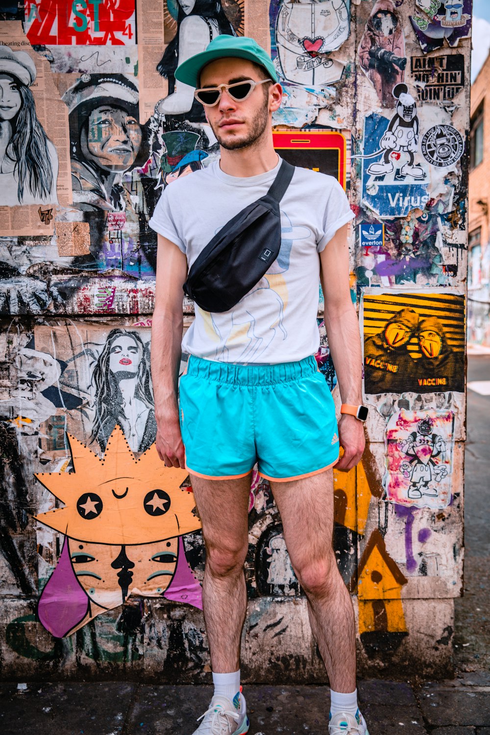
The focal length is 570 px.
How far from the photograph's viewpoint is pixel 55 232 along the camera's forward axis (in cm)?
240

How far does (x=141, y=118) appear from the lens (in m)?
2.33

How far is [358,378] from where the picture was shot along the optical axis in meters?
1.95

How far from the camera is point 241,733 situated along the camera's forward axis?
6.59 feet

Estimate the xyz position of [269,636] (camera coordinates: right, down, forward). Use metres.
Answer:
(0.10, 1.15, 2.45)

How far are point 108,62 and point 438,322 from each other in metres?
1.72

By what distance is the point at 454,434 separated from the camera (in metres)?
2.42

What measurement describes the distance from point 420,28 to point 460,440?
1.67m

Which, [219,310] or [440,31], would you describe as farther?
[440,31]

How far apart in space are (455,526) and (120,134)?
7.08 feet

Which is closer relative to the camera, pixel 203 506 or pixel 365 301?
pixel 203 506

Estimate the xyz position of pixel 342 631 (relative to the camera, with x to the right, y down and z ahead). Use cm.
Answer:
(32, 86, 185)

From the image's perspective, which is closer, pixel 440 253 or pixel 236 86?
pixel 236 86

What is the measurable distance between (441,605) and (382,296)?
134 cm

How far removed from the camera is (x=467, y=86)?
7.45ft

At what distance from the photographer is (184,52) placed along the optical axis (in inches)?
90.4

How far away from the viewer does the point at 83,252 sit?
2.40 metres

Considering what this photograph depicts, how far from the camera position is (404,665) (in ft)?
8.01

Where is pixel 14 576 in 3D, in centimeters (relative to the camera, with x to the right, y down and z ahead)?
(-100, 91, 249)

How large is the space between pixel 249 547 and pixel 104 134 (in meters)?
1.85

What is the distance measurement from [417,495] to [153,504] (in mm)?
1130
